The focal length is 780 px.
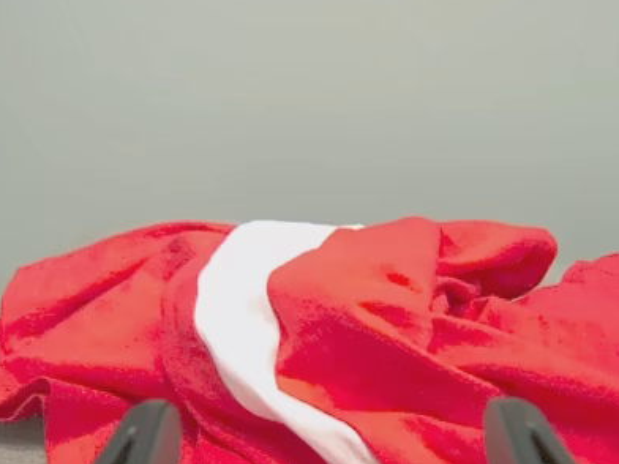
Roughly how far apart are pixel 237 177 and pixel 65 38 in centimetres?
21.0

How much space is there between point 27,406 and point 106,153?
0.57 m

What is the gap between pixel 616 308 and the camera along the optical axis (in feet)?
0.96

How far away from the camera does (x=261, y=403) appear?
0.775ft

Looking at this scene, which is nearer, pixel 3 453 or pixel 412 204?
pixel 3 453

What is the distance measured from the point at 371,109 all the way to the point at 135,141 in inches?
9.70

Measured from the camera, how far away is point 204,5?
0.73 metres

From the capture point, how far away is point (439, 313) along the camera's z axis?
26.8cm

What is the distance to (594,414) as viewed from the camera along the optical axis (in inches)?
8.85

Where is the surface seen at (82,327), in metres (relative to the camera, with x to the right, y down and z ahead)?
(-0.095, 0.041, 0.324)

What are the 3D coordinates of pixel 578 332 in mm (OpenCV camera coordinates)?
(96, 37, 274)

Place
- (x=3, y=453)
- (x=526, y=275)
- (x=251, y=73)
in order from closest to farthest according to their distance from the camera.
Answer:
(x=3, y=453) < (x=526, y=275) < (x=251, y=73)

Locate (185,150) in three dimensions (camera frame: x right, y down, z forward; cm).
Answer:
(-12.5, -7.8, 79.6)

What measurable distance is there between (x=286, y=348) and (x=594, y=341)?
10.9 cm

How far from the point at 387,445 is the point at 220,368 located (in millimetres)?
62

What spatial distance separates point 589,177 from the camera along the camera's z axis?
0.71 m

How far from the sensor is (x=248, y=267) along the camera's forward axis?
290 millimetres

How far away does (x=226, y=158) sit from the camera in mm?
787

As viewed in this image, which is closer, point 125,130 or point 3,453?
point 3,453

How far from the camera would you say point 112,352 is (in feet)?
0.98

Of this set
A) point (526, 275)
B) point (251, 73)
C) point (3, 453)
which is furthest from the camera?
point (251, 73)

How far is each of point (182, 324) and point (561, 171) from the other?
522 mm
